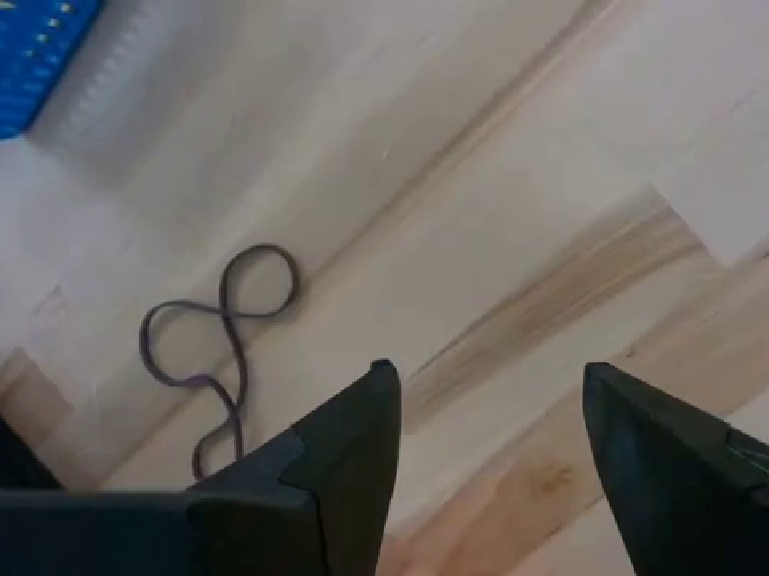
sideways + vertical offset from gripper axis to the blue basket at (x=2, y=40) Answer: 165 millimetres left / 77 millimetres up.
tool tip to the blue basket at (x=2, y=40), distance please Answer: 207 millimetres.
